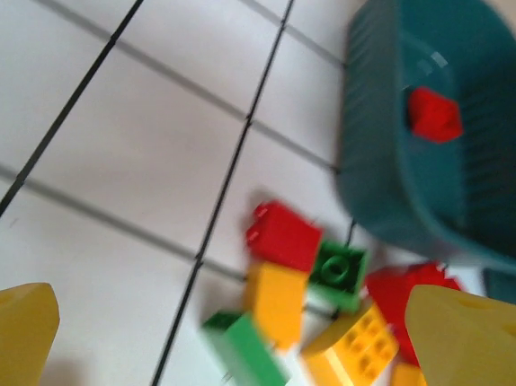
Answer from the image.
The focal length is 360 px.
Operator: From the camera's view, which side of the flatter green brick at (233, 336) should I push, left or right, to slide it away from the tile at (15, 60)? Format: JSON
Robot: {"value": "left"}
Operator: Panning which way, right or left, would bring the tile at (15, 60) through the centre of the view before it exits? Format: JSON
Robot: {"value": "left"}
